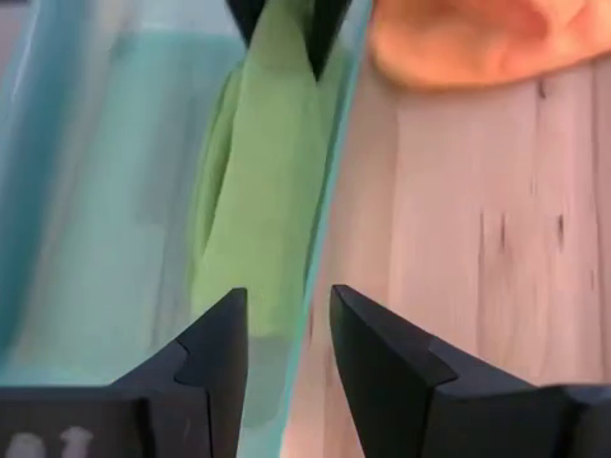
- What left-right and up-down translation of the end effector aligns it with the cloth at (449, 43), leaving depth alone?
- 102mm right and 77mm up, roughly.
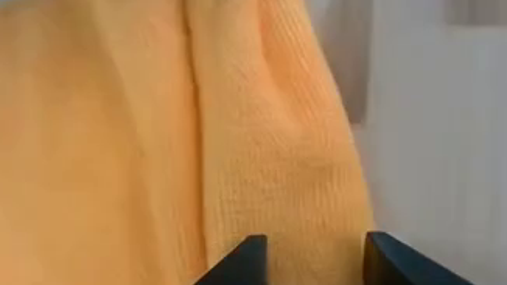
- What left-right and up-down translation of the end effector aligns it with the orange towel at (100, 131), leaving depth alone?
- 59mm left and 15mm up, roughly.
